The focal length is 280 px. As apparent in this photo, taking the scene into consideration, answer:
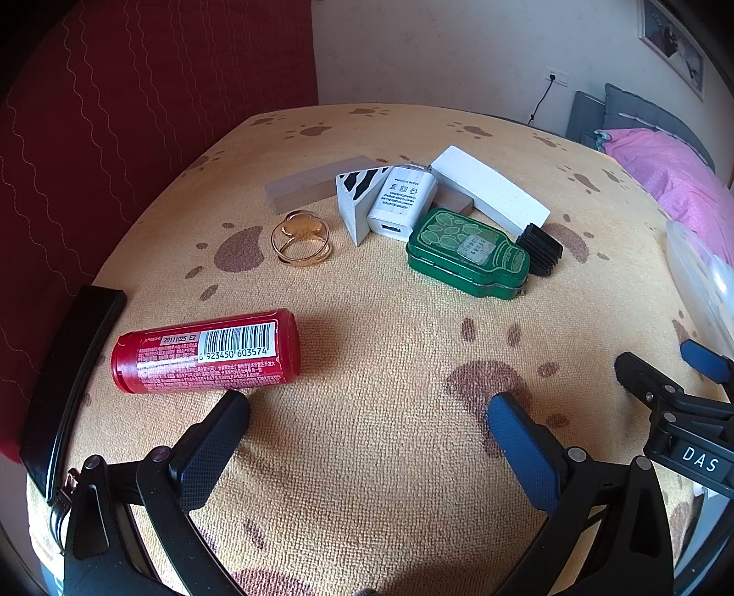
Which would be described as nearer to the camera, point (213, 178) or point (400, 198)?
point (400, 198)

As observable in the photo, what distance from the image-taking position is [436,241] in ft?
0.459

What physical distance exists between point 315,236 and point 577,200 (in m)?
0.263

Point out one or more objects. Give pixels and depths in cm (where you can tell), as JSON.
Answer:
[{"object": "red cylindrical can", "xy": [207, 351], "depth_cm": 9.2}, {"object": "green bottle-shaped tin", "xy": [468, 252], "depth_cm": 13.4}, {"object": "gold ring", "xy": [301, 241]}, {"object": "red curtain", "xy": [115, 115]}, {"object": "white block", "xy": [489, 188], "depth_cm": 16.9}, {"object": "white charger", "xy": [404, 202], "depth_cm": 15.2}]

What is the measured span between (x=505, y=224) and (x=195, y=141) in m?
0.396

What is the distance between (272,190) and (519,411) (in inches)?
7.89

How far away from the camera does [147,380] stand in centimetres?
8.8

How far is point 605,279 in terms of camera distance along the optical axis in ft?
0.499

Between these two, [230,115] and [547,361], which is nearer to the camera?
[547,361]

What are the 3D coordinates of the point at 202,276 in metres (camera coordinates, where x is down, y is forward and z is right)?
(-0.022, 0.153, -0.101)

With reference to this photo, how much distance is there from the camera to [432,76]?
1095mm

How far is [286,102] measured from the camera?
2.249 feet

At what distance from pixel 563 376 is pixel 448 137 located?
29.7 centimetres

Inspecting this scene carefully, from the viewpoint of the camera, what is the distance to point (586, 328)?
0.423 ft

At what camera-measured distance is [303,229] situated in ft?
0.525

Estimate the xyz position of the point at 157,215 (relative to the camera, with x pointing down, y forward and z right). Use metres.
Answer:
(-0.093, 0.205, -0.201)

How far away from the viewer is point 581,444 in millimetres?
92

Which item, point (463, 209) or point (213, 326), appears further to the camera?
point (463, 209)
